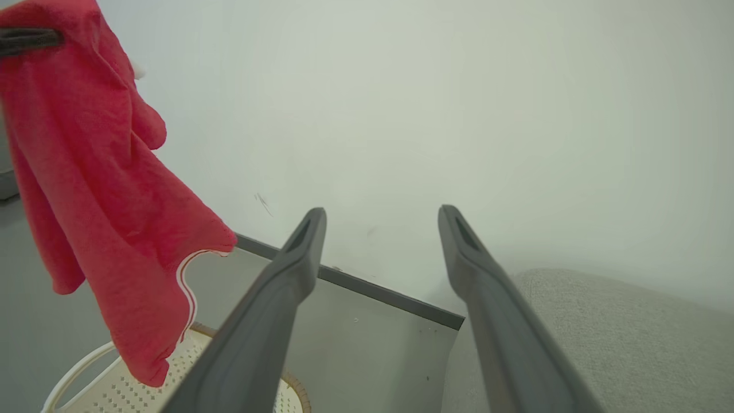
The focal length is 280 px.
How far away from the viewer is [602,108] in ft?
1.067

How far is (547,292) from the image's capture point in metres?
0.301

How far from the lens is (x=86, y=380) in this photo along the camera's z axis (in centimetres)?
45.6

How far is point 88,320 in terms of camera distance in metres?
0.548

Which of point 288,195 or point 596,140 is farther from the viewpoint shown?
point 288,195

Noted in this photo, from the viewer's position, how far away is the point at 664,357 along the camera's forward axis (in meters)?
0.228

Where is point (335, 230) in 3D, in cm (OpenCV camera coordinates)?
(-6.5, 5.8, 58.7)

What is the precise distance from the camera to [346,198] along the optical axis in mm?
533

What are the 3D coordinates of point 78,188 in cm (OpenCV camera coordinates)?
(-22.4, -1.1, 21.1)

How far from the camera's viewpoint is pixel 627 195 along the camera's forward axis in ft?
1.188

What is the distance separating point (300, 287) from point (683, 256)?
1.795 ft

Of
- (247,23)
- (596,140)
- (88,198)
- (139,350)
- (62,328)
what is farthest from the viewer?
(62,328)

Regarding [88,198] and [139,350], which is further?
[139,350]

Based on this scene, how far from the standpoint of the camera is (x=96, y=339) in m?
0.519

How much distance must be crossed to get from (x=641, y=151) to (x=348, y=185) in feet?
1.350

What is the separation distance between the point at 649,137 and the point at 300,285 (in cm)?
44.1

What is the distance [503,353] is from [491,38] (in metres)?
0.374

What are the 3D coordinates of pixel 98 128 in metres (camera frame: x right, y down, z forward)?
(-0.202, -0.056, 0.205)

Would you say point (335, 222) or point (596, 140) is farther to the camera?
point (335, 222)

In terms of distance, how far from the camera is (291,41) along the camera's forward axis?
41.9 cm

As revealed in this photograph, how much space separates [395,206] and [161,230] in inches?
13.52

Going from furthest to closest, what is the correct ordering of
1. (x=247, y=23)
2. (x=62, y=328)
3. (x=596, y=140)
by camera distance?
1. (x=62, y=328)
2. (x=247, y=23)
3. (x=596, y=140)

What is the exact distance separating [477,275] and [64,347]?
2.551ft
